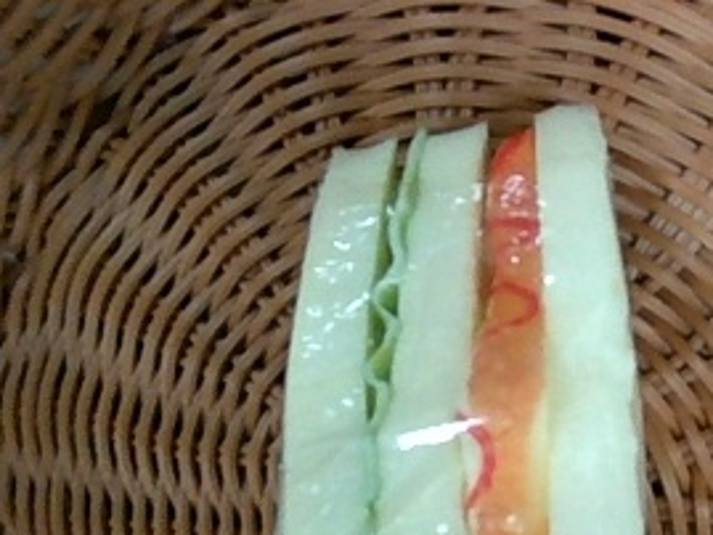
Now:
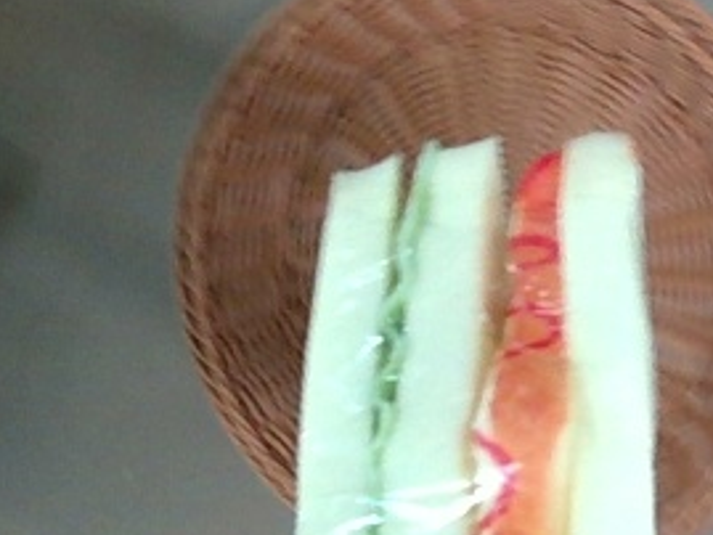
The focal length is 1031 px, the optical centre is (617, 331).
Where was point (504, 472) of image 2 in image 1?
moved
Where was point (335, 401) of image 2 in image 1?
moved
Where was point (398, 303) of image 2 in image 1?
moved
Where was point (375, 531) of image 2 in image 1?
moved
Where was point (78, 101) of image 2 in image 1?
out of view
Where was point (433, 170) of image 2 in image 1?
moved
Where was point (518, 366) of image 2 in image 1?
moved
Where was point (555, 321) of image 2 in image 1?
moved
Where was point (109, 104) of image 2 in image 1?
out of view
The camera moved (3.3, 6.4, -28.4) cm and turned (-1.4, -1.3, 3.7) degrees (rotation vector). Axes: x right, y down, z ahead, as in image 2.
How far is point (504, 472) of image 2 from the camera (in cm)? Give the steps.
Same point in image 1: it moved, so can't triangulate
Depth ≈ 11.7 cm
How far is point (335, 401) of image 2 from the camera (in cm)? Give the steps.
Same point in image 1: it moved, so can't triangulate
Depth ≈ 12.9 cm
